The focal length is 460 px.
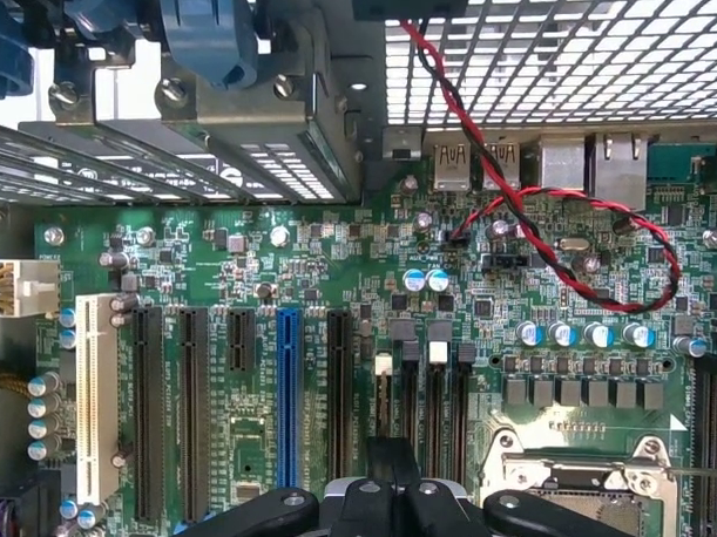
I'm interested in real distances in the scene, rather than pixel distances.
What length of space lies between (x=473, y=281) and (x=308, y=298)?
0.068m

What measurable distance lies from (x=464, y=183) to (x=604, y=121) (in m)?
0.049

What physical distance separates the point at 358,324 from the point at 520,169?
88 millimetres

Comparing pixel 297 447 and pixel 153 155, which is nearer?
pixel 153 155

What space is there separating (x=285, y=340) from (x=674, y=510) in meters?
0.167

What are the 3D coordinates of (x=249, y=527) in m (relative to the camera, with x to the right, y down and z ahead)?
(-0.020, 0.047, 0.081)

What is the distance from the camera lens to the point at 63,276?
0.199m

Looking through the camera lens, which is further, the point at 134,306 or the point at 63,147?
the point at 134,306

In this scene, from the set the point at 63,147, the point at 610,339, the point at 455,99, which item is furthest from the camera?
the point at 610,339

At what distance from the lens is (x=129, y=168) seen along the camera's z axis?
129mm

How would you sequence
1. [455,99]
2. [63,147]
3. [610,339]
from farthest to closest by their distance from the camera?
[610,339] > [63,147] > [455,99]

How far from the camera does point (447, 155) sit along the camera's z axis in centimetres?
17.2

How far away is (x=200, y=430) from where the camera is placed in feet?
0.631

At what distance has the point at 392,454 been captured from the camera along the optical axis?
123 millimetres

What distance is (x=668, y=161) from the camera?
17.3cm

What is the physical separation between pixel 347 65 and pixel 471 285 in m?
0.110

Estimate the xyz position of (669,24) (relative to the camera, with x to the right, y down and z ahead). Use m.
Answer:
(0.059, -0.046, 0.088)

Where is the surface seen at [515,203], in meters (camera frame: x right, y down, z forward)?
(0.026, -0.011, 0.078)

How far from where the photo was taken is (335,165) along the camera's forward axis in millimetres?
124

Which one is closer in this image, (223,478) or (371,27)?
(371,27)

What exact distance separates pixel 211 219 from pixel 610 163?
152mm

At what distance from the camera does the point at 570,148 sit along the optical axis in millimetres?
156

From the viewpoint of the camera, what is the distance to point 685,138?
0.531 feet
